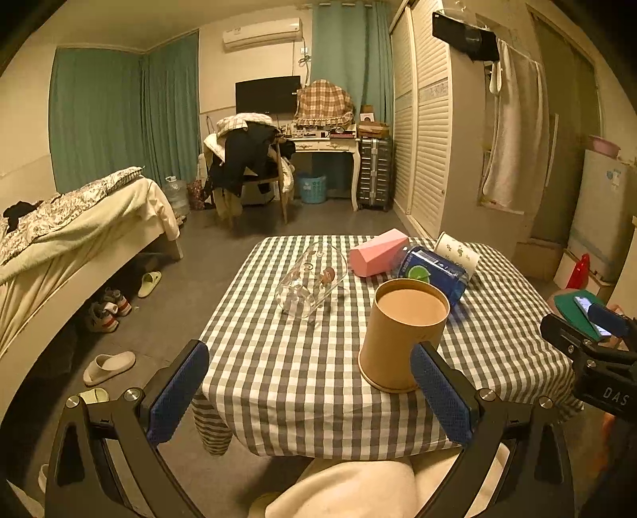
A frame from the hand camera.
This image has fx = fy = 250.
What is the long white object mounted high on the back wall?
An air conditioner
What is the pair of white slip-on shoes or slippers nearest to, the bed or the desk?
The white slip-on footwear is on the floor next to the bed.
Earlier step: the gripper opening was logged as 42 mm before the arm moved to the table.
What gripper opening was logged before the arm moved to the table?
The logged gripper opening was 42 mm.
Pixel (142,227) and pixel (216,94): which of them is farther from the lens?
Pixel (216,94)
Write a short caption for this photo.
Robot grippers reach toward a table with a checkered cloth in a lived-in bedroom.
Kindly provide the distance between pixel (141,289) and pixel (216,94).
2.46 m
Please tell me the depth of the brown paper cup at (404,339) as seen from the camera.
0.19 m
Could you estimate how far pixel (296,459) is from the camera?
0.55 m
